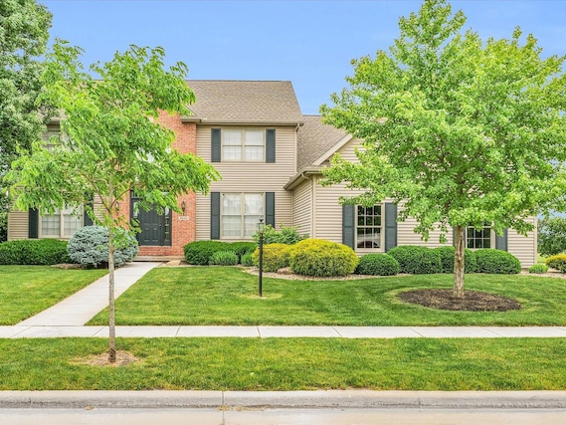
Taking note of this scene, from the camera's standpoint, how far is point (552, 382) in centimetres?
598

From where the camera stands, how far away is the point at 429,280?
49.8 feet

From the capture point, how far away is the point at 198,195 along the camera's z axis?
22275 millimetres

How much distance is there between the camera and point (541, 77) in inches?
437

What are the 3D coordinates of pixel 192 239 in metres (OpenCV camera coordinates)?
(-3.97, 1.18, 21.72)

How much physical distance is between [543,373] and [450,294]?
6.32 metres

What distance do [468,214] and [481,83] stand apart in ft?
9.31

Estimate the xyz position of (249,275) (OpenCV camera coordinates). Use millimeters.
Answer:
(-1088, 2010, 15951)

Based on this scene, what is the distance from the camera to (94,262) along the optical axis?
1770cm

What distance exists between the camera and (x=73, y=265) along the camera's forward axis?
18834mm

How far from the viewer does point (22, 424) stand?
494 cm

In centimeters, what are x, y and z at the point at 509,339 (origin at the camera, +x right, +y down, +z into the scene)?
(371, 209, 823)

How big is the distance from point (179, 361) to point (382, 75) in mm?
8264

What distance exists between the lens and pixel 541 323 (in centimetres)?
968

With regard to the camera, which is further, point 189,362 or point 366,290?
point 366,290

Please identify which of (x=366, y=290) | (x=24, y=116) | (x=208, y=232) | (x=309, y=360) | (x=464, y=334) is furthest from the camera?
(x=208, y=232)

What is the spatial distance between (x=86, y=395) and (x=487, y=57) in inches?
400

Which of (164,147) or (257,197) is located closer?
(164,147)

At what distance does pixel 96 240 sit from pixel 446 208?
12.2 metres

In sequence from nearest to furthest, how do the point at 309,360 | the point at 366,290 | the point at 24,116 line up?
the point at 309,360, the point at 366,290, the point at 24,116

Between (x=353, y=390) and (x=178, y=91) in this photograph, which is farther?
(x=178, y=91)

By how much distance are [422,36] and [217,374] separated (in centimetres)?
911

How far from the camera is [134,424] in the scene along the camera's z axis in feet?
16.2
